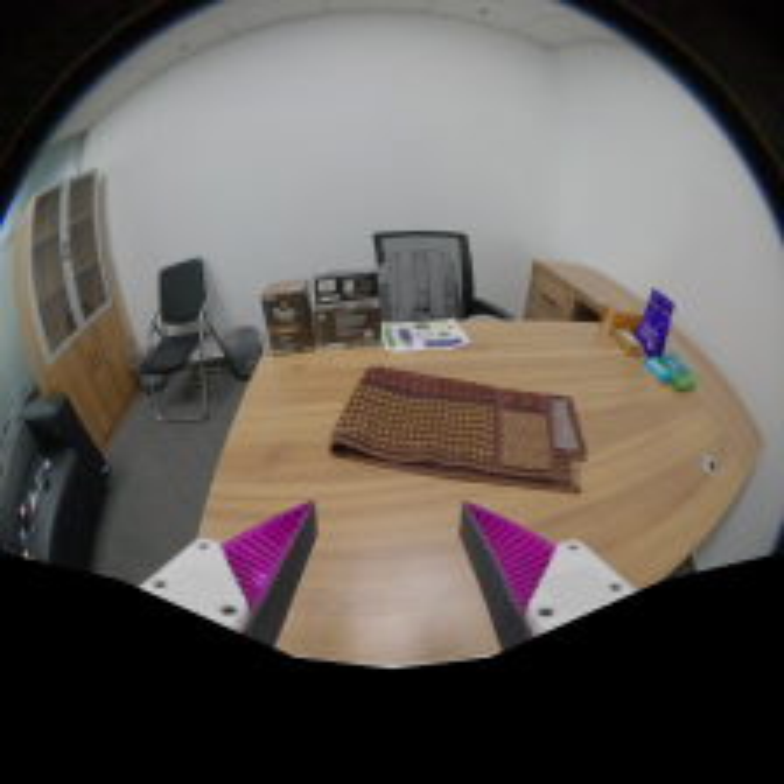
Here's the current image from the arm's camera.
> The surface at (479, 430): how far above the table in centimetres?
1.5 centimeters.
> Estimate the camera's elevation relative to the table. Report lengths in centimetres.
34.3 centimeters.
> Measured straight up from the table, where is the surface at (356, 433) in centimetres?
2.4 centimeters.
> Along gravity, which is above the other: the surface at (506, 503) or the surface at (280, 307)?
The surface at (280, 307).
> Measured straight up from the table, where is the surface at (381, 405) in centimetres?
2.0 centimeters.
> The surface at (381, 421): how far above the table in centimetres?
1.8 centimeters.
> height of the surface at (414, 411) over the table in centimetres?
1.6 centimeters.
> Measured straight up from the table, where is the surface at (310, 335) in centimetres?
3.9 centimeters.
